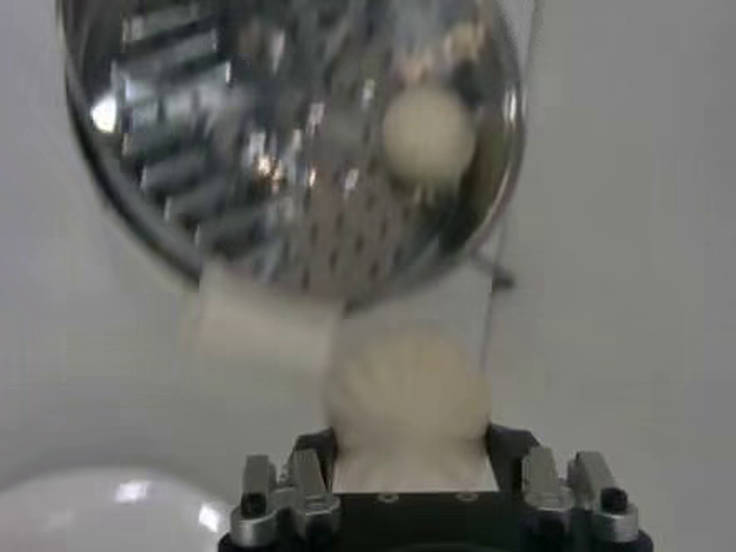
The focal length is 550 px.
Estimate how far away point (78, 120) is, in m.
0.314
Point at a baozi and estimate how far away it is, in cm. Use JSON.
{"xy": [406, 391], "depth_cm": 23.3}
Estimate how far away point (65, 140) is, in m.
0.462
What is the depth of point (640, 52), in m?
0.686
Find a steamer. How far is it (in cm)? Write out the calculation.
Position in the image: (289, 143)
Edge pixels: (85, 156), (522, 156)
Size in pixels = 522 - 85 = 437 px
Real size ≈ 28.4 cm
Distance from the camera = focal length * real size / size in pixels = 550 * 28.4 / 437 = 35.7 cm
